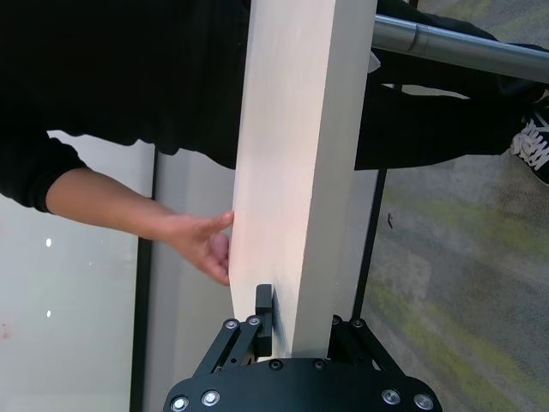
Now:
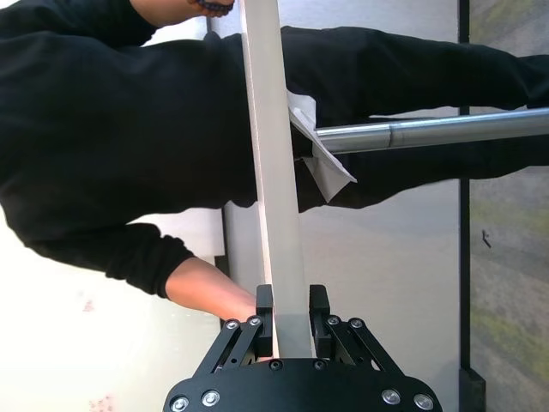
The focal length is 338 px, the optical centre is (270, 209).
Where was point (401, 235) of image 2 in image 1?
hidden
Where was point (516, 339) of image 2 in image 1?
[395, 306]
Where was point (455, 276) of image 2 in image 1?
[360, 251]
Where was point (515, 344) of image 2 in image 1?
[394, 310]
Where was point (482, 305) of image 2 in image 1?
[376, 277]
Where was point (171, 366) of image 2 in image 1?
[79, 299]
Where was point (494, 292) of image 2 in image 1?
[387, 266]
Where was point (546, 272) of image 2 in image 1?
[427, 251]
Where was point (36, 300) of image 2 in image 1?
out of view
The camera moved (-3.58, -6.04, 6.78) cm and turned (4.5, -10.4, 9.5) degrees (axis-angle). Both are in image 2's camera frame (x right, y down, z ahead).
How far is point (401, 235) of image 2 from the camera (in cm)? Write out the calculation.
Match in image 1: hidden, so can't triangulate
Depth ~ 138.0 cm
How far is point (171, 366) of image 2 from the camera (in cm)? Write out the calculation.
Match in image 1: (79, 299)
Lens distortion: small
Corrected for the turn = (79, 299) rotated by (-4.5, 10.4, -9.5) degrees = (167, 344)
Parallax in y = 344 - 366 = -22 px
Pixels from centre = 344 - 209 = 135 px
Depth = (focal length * move down - pixels from centre * move ahead) / parallax = (338 * (-6.04) - 135 * 6.78) / (-22) = (-2041.52 - 915.3) / (-22) = -2956.82 / (-22) = 134.4 cm
